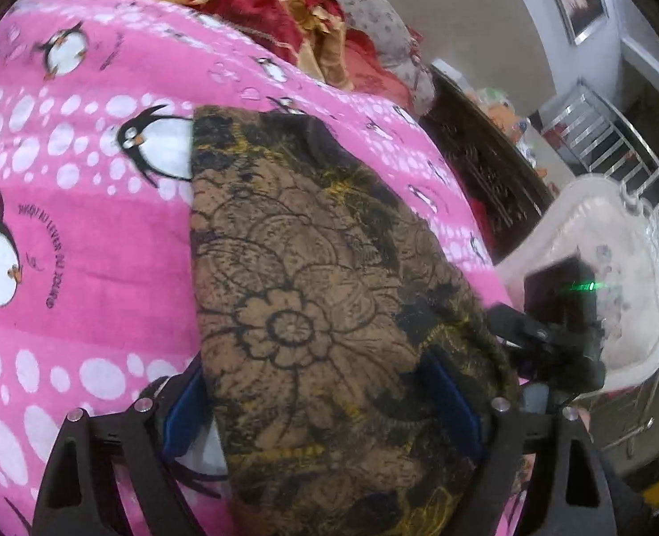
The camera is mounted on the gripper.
- How long would a straight line from pixel (364, 61) to pixel (275, 135) be (cm)? Just the number.
= 76.1
- Under 20 centimetres from the camera, pixel (313, 345)? Yes or no?
= Yes
- Is pixel (209, 259) in front of pixel (275, 135), as seen from the camera? Yes or no?
= Yes
